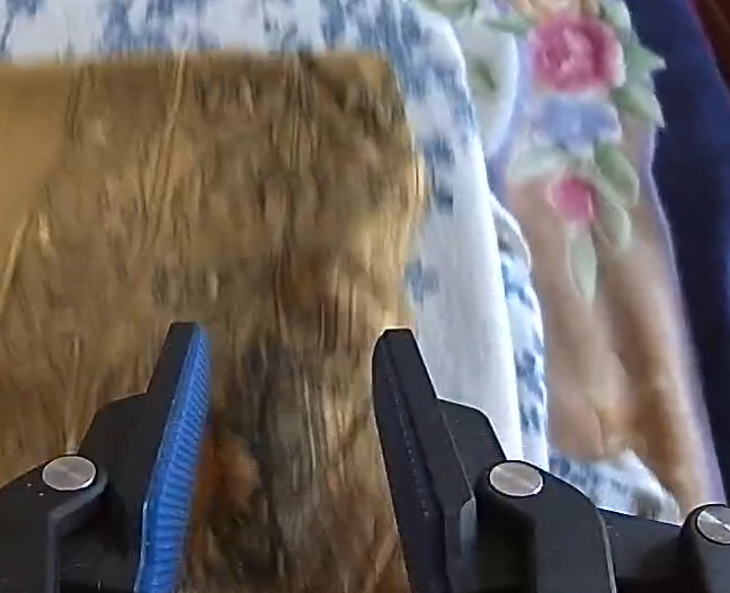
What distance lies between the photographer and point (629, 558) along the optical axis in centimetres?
7.7

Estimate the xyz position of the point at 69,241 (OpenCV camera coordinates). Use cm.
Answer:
(-8.8, -1.5, 19.5)

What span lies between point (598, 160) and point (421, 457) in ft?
1.80

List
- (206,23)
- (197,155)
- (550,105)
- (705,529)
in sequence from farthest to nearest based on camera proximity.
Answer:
1. (550,105)
2. (206,23)
3. (197,155)
4. (705,529)

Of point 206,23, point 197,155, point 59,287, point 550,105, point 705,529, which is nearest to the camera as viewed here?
point 705,529

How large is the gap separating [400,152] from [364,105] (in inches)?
0.96

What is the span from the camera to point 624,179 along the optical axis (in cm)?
57.1

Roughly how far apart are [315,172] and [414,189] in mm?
30

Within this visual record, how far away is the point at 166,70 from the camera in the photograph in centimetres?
23.0

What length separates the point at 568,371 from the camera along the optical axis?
0.48m

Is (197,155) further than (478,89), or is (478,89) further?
(478,89)

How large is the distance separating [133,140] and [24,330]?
7.3 centimetres

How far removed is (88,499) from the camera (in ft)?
0.25

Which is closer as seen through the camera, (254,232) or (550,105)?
(254,232)

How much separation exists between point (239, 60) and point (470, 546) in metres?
0.20

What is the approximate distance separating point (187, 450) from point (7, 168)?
156 mm

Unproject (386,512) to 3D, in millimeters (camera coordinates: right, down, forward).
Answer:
(6, 50, 156)

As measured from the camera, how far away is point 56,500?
74mm

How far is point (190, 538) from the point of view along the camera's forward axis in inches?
6.18

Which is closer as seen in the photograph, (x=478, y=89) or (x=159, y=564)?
(x=159, y=564)

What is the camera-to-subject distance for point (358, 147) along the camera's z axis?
21.1cm

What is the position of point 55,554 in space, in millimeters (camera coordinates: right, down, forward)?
(-32, 30, 68)

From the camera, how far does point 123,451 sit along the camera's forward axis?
8.6cm
